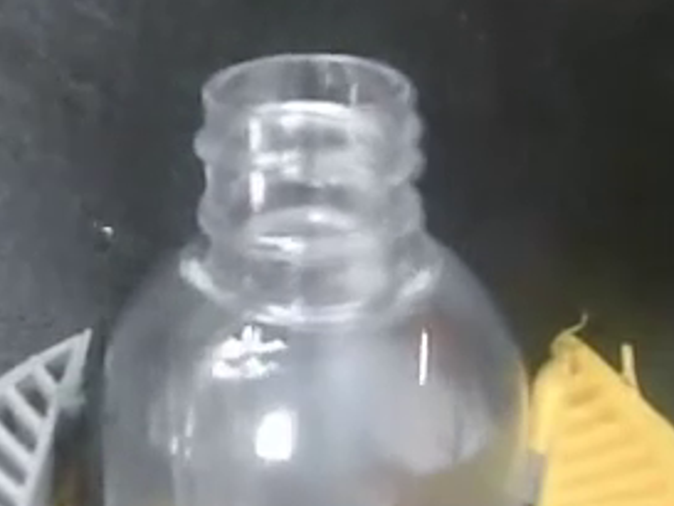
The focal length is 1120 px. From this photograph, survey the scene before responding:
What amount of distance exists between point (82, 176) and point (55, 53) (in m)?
0.014

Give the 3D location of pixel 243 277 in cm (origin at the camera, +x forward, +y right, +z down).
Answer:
(10.5, -0.9, 0.2)

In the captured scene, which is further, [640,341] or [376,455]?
[640,341]

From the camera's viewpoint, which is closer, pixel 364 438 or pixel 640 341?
pixel 364 438

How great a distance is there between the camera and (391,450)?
0.104 m

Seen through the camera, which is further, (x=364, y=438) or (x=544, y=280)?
(x=544, y=280)

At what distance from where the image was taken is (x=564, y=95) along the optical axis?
4.79 inches

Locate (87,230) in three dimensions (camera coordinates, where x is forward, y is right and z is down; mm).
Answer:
(125, -28, -2)

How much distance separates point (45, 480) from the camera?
10.7cm

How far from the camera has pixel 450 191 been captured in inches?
4.95

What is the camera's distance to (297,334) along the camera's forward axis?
104 millimetres

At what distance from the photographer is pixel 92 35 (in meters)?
0.115

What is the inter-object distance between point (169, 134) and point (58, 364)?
30mm

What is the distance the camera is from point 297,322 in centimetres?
10.4

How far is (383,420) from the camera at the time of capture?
0.104m

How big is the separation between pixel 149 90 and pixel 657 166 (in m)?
0.056

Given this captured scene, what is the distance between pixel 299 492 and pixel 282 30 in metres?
0.047

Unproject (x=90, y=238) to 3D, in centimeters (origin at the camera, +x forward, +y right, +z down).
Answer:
(12.5, -2.8, -0.2)

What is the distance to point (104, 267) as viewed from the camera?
5.02 inches
